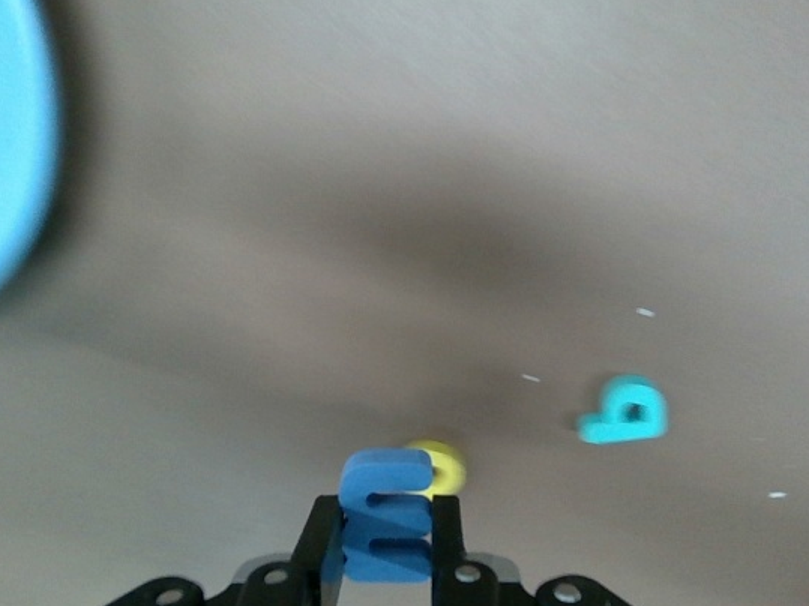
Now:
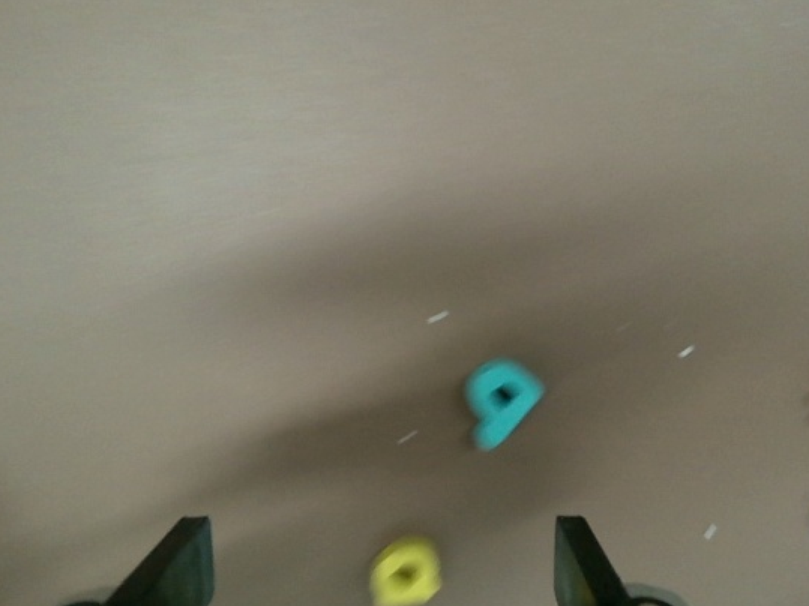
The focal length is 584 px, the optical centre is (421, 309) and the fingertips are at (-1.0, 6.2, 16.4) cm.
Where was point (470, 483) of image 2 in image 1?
[541, 450]
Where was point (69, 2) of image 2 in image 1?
out of view
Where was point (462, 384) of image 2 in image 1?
[611, 376]
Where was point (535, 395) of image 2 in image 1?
[655, 431]
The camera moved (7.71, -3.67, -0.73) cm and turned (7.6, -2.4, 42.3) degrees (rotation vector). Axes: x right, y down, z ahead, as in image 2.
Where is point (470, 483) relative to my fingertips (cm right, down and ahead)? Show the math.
Match in image 1: (541, 450)
Lens distortion: small
Corrected for the turn = (541, 450) rotated by (-7.6, 2.4, -42.3) degrees = (663, 397)
Disparity in x = 663 - 470 = 193 px
Pixels from centre = 663 - 421 = 242 px
Depth = (focal length * move right - pixels from centre * move ahead) / disparity = (584 * 7.71 - 242 * (-0.73)) / 193 = (4502.64 - (-176.66)) / 193 = 4679.3 / 193 = 24.2 cm
Right of the camera = (x - centre x) * depth / focal length = (470 - 421) * 24.2 / 584 = 2.0 cm
Down from the camera = (y - centre y) * depth / focal length = (483 - 309) * 24.2 / 584 = 7.2 cm
Offset = (right, down, depth) - fingertips = (2.0, 7.2, 24.2) - (-1.0, 6.2, 16.4) = (3.0, 1.0, 7.8) cm
Would the fingertips close on that exact spot? no
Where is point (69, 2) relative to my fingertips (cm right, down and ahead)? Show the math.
Match in image 1: out of view, so can't triangulate
Depth: about 19.1 cm
Right of the camera: about -11.7 cm
Down from the camera: about -10.2 cm
Offset = (right, down, depth) - fingertips = (-11.7, -10.2, 19.1) - (-1.0, 6.2, 16.4) = (-10.7, -16.4, 2.7) cm
Would the fingertips close on that exact spot? no
